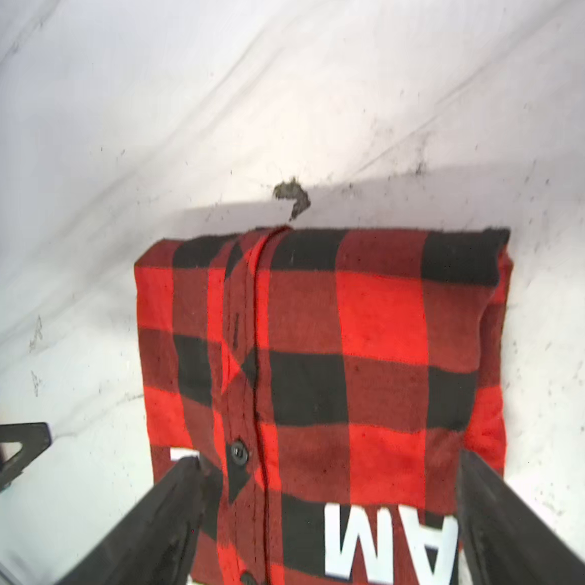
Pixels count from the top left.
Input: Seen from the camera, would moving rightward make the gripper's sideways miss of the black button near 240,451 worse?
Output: Yes.
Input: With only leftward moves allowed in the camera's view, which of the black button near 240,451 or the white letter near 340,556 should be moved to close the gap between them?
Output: The white letter.
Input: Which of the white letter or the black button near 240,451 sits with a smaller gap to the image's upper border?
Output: The black button.
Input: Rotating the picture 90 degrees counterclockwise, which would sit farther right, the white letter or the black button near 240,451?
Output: The white letter.
